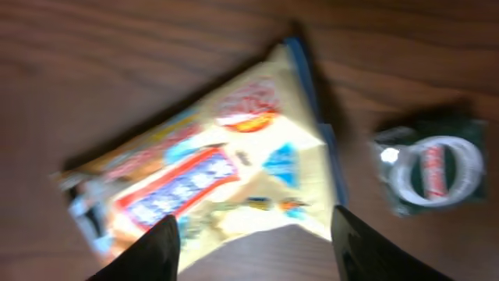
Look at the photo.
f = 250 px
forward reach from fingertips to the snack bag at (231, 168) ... 2.9 inches.
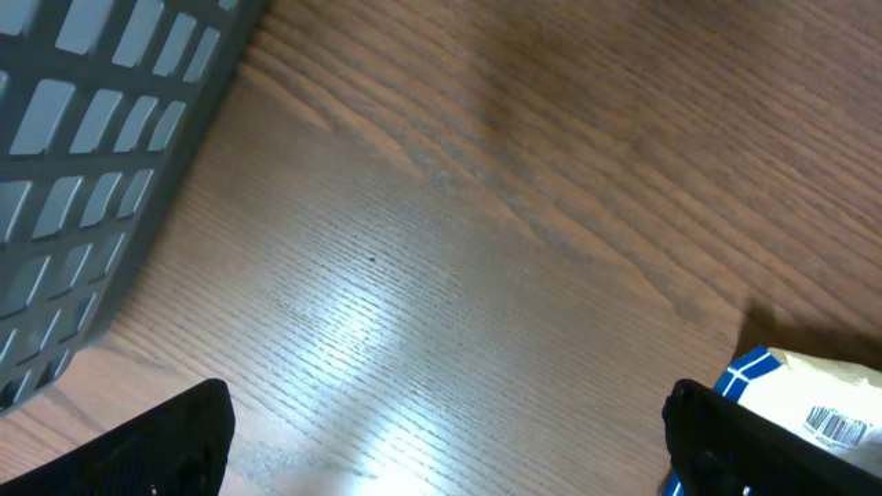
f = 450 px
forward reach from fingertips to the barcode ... 4.3 inches.
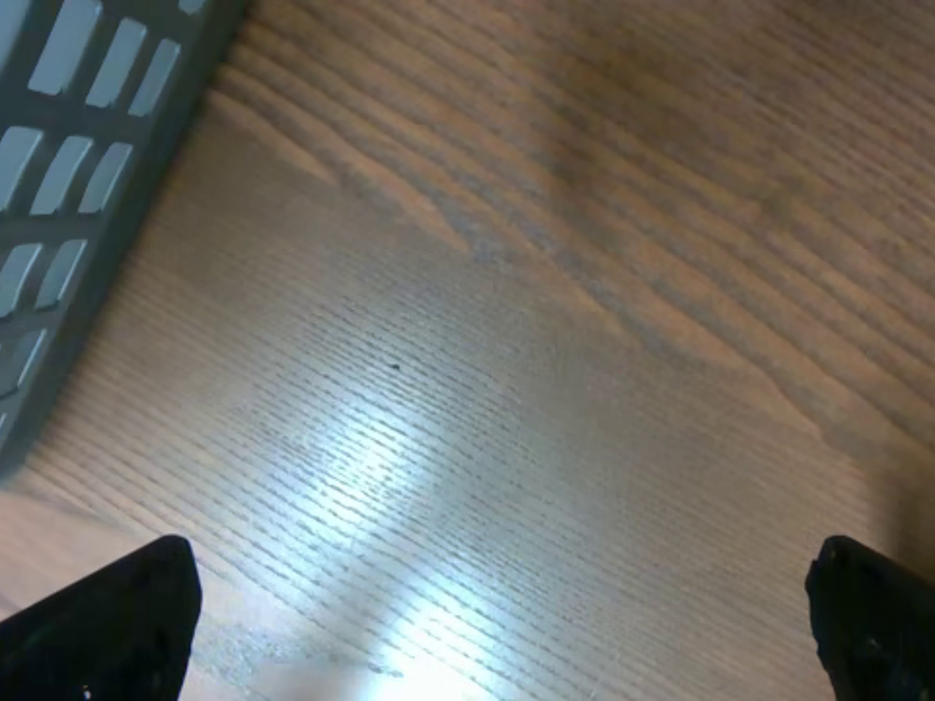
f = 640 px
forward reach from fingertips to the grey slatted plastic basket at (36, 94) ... 3.8 inches.
